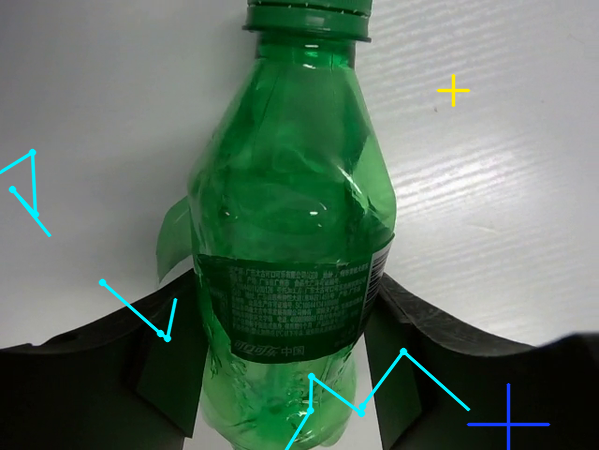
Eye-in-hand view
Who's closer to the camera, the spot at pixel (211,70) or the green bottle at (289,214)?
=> the green bottle at (289,214)
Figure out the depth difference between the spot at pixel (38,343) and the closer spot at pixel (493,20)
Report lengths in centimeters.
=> 5.5 cm
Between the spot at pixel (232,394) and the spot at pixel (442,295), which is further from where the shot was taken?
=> the spot at pixel (442,295)
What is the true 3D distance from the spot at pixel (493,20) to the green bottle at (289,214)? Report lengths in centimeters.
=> 10.3 cm
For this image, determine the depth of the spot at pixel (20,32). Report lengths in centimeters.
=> 12.3 cm
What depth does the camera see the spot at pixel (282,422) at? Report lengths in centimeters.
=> 11.6 cm
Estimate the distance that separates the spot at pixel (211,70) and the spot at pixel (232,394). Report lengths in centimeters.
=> 10.9 cm
